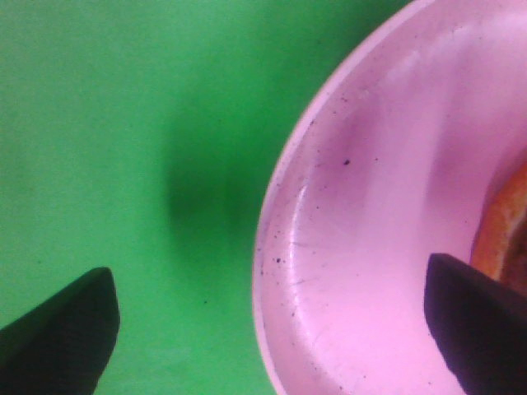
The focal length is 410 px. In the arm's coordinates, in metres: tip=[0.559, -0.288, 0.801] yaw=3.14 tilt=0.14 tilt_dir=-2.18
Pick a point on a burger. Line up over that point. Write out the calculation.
Burger: pixel (503, 227)
Going straight down, the gripper lands at: (253, 236)
Offset right in the picture ≈ 0.091 m
Offset up in the picture ≈ 0.007 m
Picture right, in the arm's axes = (cos(yaw), sin(yaw)) = (cos(3.14), sin(3.14)) = (-1.000, 0.002)
Picture up, in the arm's axes = (-sin(yaw), cos(yaw)) = (-0.002, -1.000)
Move = offset right * picture right + offset up * picture up = 0.091 * (-1.000, 0.002) + 0.007 * (-0.002, -1.000) = (-0.091, -0.007) m
New position = tip + move = (0.559, -0.288) + (-0.091, -0.007) = (0.468, -0.295) m
Length of the move = sqrt((-0.091)^2 + (-0.007)^2) = 0.091 m
Lined up before the move (within 0.02 m)? 0.091 >= 0.02, so no
